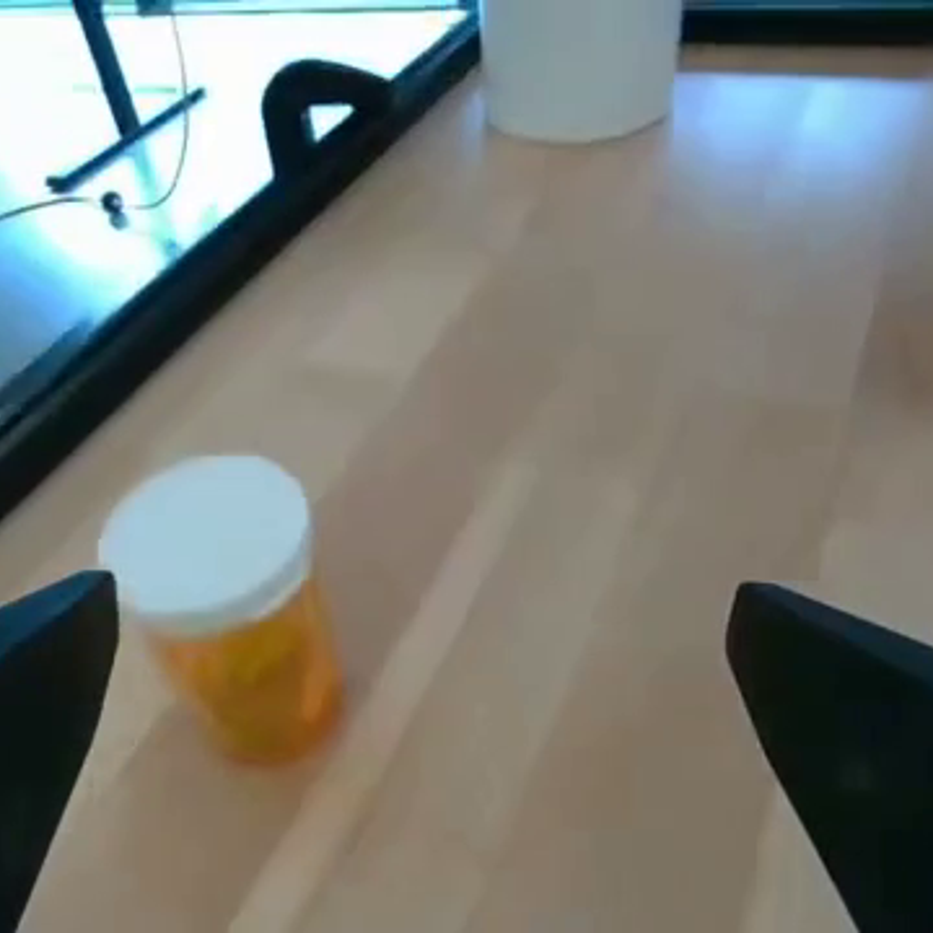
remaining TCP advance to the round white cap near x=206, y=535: 6.4 centimetres
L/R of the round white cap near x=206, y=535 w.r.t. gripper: Left
